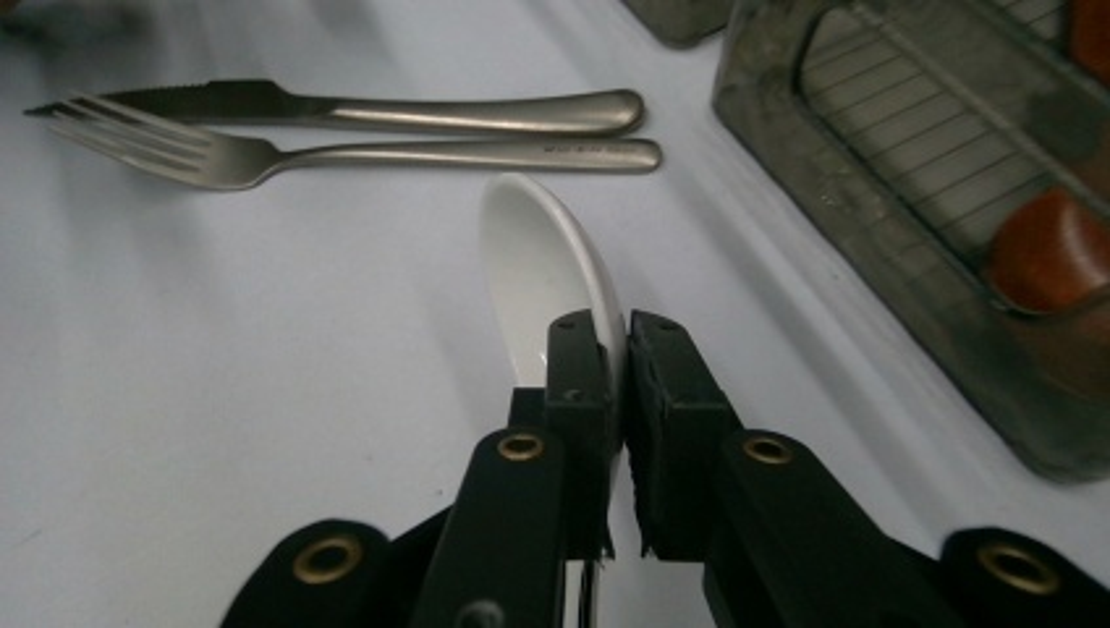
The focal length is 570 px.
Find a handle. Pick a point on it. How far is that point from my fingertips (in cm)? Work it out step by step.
Where the fingertips would meet: pixel (599, 358), depth ≈ 11.2 cm
Handle: pixel (603, 111), depth ≈ 18.9 cm
Forward = object depth − fingertip depth = 18.9 − 11.2 = 7.7 cm
Right of the fingertips ≈ 0.8 cm
Down from the fingertips ≈ -7.7 cm
Distance = √(forward² + right² + down²) = √(7.7² + 0.8² + (-7.7)²) = 10.9 cm
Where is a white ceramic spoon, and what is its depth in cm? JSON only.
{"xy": [548, 281], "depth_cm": 13.4}
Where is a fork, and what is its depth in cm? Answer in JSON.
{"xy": [187, 153], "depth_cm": 19.5}
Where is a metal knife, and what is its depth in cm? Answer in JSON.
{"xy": [221, 100], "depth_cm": 20.7}
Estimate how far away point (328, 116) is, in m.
0.198
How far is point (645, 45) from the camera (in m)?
0.209
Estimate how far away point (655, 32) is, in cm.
20.7
